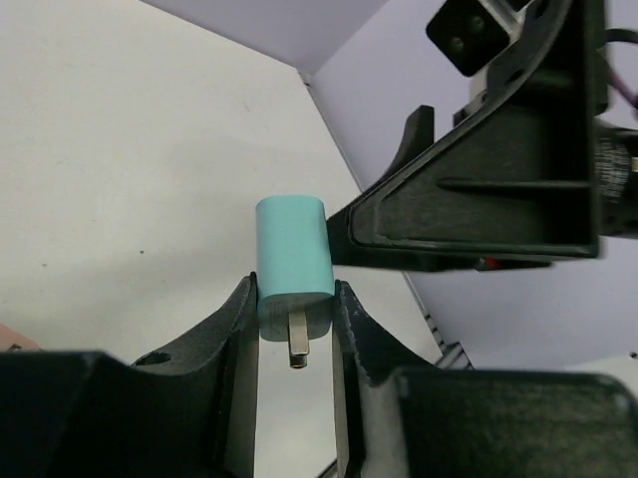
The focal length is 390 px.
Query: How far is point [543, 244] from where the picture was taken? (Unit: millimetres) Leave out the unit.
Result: 119
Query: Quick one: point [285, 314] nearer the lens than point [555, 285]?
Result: Yes
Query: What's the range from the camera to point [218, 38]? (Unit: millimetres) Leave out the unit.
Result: 697
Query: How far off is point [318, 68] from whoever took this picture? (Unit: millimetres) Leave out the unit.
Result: 927
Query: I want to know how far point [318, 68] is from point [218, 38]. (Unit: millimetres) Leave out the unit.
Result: 296
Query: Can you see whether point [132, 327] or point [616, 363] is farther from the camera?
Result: point [616, 363]
